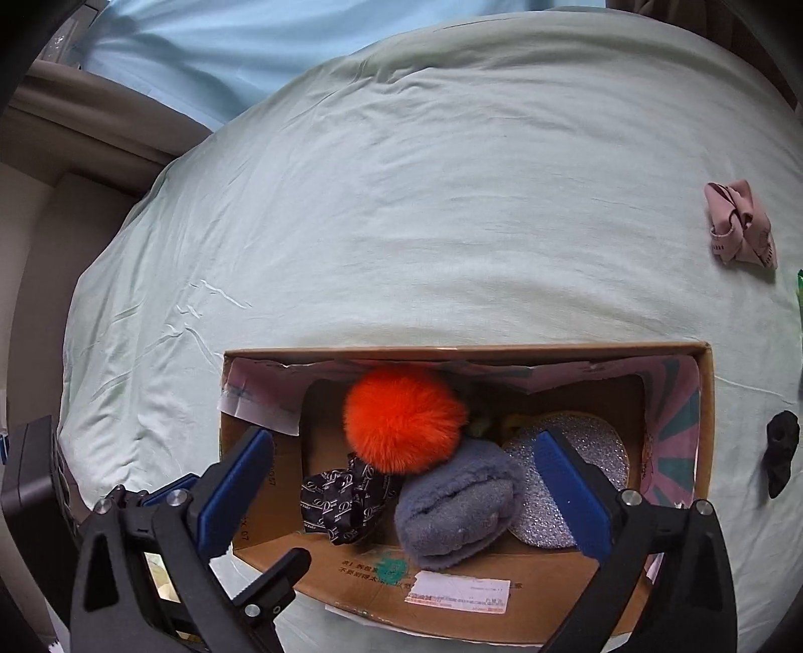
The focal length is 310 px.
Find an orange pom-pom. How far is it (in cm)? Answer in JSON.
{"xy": [402, 418], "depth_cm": 16.1}
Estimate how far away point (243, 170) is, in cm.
43.3
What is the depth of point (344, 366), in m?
0.198
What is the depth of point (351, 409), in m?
0.178
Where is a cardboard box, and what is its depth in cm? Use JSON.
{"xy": [366, 579], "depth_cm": 17.1}
